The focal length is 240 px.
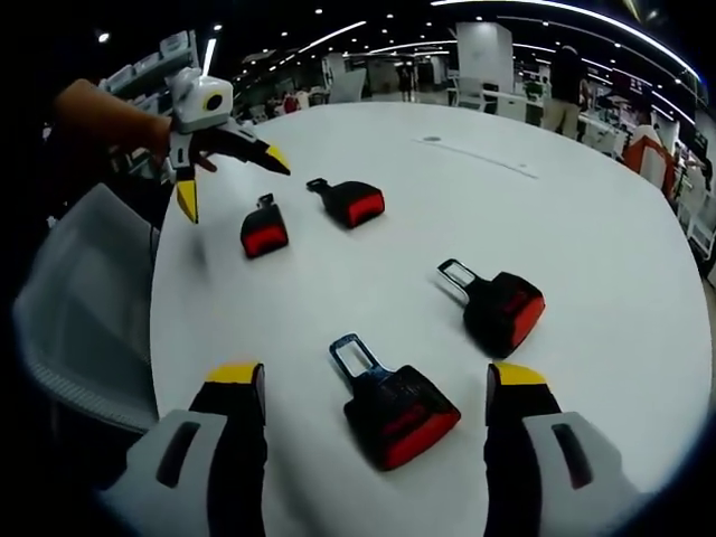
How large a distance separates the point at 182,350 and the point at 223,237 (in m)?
0.182

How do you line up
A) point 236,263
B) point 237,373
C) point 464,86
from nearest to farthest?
point 237,373 < point 236,263 < point 464,86

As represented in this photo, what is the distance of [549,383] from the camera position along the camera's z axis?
11.2 cm

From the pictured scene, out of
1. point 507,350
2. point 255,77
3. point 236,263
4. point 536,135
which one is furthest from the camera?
point 255,77

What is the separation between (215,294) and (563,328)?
33.3 cm

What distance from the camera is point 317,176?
1.305 ft

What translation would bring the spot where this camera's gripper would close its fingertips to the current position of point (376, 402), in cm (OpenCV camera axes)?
(0.2, 1.0, -1.8)

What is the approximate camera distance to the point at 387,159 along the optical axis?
0.411m

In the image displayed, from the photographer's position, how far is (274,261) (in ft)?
0.796

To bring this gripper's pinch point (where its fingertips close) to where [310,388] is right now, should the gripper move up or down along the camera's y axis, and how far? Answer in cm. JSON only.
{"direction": "down", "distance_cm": 2.3}

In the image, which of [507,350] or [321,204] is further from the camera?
[321,204]

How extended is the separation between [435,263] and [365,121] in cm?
73.2

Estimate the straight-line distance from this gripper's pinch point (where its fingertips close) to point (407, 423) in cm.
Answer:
3.9

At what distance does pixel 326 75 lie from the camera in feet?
15.736

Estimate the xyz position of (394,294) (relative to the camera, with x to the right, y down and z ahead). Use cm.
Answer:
(2.4, 2.5, 19.1)

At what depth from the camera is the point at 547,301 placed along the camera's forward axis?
0.159 metres

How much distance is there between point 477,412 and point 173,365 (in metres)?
0.256

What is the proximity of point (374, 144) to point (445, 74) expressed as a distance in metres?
5.787

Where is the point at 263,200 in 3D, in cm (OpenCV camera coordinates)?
(-16.0, -9.9, 34.0)

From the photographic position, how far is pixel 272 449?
0.109m

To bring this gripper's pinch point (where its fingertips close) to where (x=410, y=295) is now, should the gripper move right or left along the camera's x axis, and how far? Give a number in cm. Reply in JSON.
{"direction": "right", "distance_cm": 3.2}

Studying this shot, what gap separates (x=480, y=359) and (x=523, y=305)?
47 millimetres

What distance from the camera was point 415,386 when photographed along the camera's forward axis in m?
0.109

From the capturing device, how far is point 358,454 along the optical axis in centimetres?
10.6

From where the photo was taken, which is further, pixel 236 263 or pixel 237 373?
pixel 236 263

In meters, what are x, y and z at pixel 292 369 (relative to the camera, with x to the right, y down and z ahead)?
(-0.052, 0.077, 0.153)
